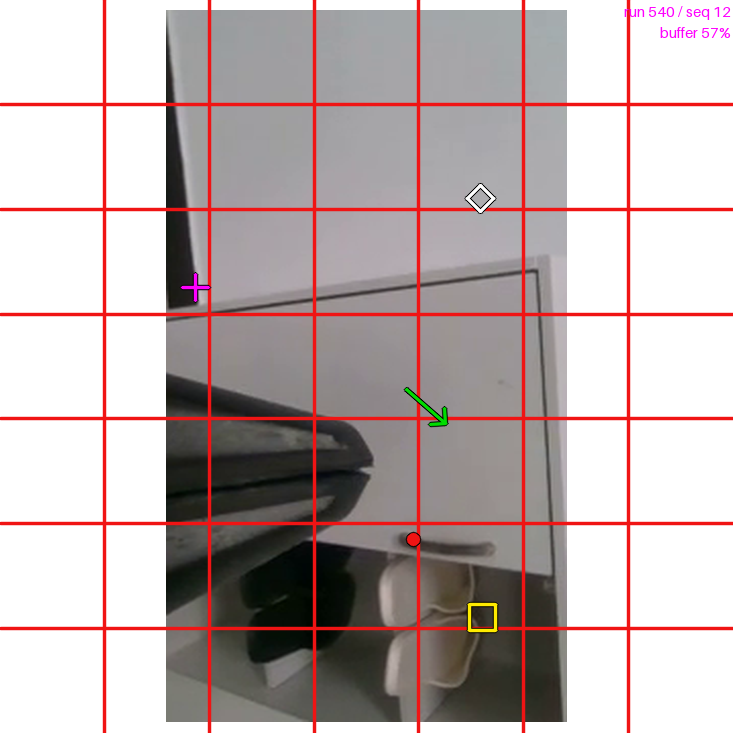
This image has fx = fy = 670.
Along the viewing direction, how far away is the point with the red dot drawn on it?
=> 674 mm
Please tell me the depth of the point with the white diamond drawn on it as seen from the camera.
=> 938 mm
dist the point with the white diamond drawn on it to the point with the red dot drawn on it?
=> 494 mm
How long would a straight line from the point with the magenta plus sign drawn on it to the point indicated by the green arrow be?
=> 763 mm
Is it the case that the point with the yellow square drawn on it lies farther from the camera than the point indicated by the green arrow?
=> yes
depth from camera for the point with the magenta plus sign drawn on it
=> 1259 mm
